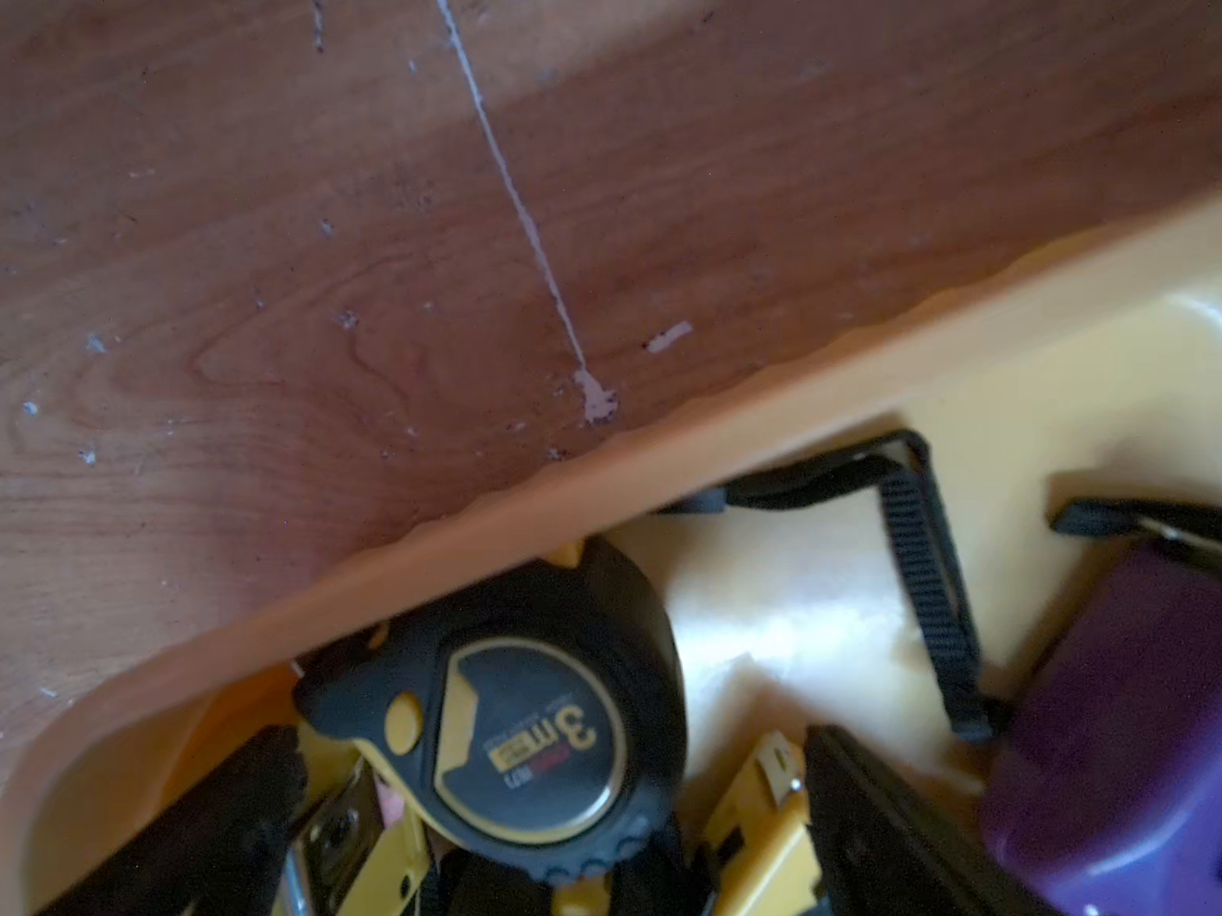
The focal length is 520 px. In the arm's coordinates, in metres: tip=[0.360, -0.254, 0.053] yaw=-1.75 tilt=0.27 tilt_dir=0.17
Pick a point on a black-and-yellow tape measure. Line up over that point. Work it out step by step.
Black-and-yellow tape measure: at (537, 727)
Spot straight below the gripper: (538, 752)
Gap right in the picture ≈ 0.001 m
Gap up in the picture ≈ 0.008 m
Picture right, in the arm's axes = (cos(yaw), sin(yaw)) = (cos(-1.75), sin(-1.75)) = (-0.178, -0.984)
Picture up, in the arm's axes = (-sin(yaw), cos(yaw)) = (0.984, -0.178)
Move = gap right × picture right + gap up × picture up = 0.001 × (-0.178, -0.984) + 0.008 × (0.984, -0.178) = (0.008, -0.002) m
Target = tip + move = (0.360, -0.254) + (0.008, -0.002) = (0.368, -0.256) m
Length of the move = √(0.008² + (-0.002)²) = 0.008 m
Lined up before the move (within 0.02 m)? 0.008 < 0.02, so yes
